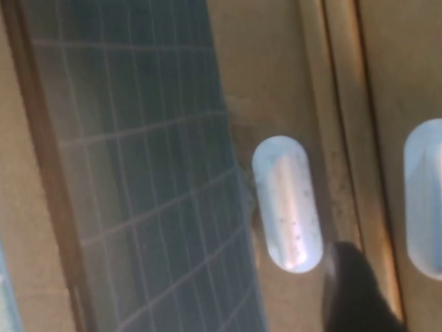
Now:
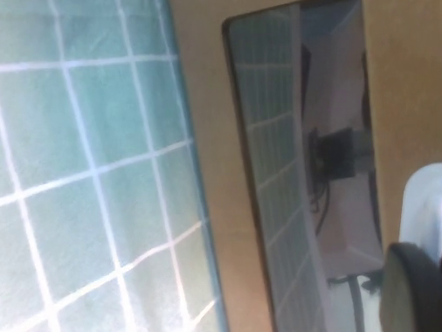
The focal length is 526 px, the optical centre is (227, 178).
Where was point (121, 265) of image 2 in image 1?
out of view
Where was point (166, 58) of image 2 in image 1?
out of view
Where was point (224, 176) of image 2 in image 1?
[24, 209]
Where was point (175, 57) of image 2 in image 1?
out of view
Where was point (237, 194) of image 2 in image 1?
[40, 237]
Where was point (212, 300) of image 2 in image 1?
out of view
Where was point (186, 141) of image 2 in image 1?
out of view
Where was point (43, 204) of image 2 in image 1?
out of view
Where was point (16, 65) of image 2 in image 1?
out of view
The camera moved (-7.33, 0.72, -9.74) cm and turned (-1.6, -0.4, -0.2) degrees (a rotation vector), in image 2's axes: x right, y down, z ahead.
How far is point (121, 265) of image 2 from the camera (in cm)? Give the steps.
Match in image 1: out of view, so can't triangulate
Depth by eye ≈ 24.9 cm
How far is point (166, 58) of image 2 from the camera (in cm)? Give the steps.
Match in image 1: out of view, so can't triangulate
Depth by eye ≈ 29.3 cm
